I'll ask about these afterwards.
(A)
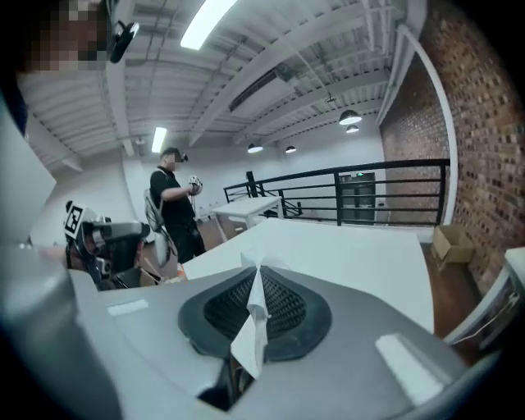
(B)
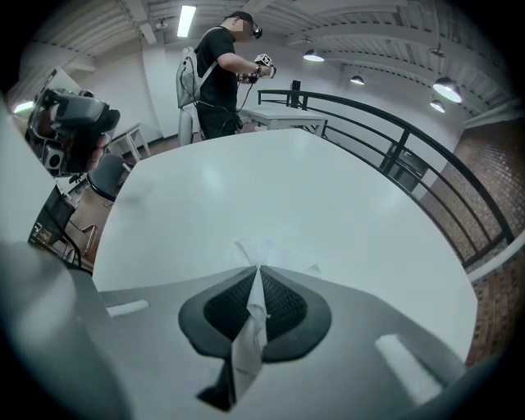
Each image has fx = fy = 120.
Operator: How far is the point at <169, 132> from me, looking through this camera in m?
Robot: About 2.7 meters.
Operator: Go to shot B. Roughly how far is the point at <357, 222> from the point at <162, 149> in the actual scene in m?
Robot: Close to 3.8 meters.
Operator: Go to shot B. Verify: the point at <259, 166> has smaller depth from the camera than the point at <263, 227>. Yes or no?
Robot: no
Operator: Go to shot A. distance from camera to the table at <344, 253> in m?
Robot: That's 0.4 meters.
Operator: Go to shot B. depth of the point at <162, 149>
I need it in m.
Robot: The camera is 2.4 meters from the point at <162, 149>.
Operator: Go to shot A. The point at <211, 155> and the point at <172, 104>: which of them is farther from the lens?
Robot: The point at <211, 155>, I'd say.
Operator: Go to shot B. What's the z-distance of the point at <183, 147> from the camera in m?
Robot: The depth is 0.3 meters.
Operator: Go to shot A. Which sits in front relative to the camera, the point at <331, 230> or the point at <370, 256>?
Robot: the point at <370, 256>
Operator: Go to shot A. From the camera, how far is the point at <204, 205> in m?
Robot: 3.9 meters, roughly.
